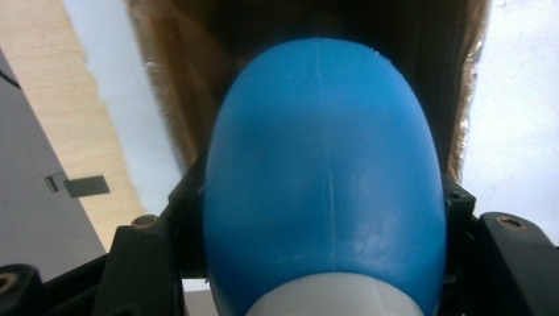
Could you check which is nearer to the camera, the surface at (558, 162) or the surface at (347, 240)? the surface at (347, 240)
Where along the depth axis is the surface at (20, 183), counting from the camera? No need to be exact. around 1031 mm
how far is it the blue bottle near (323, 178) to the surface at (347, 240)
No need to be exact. around 14 mm
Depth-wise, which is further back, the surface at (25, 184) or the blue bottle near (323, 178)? the surface at (25, 184)
